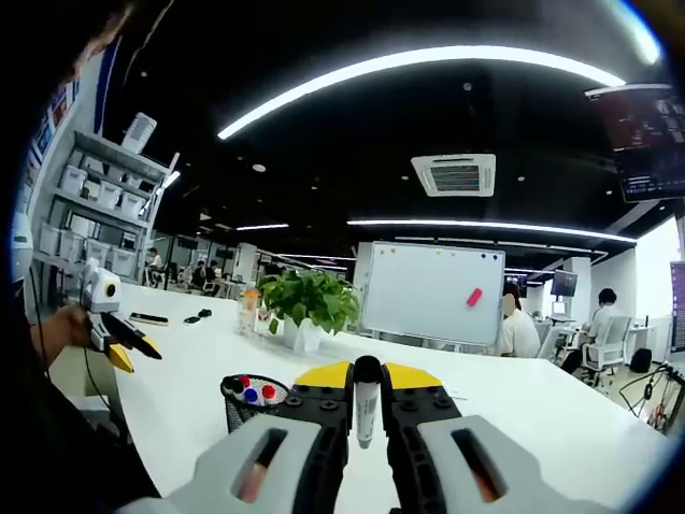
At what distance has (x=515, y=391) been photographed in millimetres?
415

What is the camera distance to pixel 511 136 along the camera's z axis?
5.196 ft

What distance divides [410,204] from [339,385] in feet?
12.627

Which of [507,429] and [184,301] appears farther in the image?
[184,301]

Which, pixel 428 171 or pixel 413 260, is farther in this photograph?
pixel 428 171

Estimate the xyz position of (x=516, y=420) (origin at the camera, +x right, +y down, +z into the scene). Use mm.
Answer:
(348, 337, 263)

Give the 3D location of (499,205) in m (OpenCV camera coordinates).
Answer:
(2.452, -0.829, 2.893)

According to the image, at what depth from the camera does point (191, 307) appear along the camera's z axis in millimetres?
1081

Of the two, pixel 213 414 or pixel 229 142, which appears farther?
pixel 229 142

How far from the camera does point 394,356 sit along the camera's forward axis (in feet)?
2.874

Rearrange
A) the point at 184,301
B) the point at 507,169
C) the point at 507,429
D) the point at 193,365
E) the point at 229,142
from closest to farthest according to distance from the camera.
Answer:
the point at 507,429, the point at 193,365, the point at 184,301, the point at 507,169, the point at 229,142

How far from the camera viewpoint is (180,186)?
3890mm

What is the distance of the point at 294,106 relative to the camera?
199.7cm

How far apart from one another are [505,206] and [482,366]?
320.9cm

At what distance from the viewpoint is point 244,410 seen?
0.612ft

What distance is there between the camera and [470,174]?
2.212 meters

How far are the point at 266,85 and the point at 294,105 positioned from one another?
401 millimetres

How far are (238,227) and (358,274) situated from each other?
3.379 m

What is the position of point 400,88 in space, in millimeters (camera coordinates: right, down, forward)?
(480, -1500, 1556)

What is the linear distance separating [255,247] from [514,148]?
18.742 ft

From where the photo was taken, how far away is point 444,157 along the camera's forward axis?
2.061 m

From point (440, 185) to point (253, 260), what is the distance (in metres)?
4.660

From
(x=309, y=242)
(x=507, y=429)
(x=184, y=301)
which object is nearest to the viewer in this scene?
(x=507, y=429)
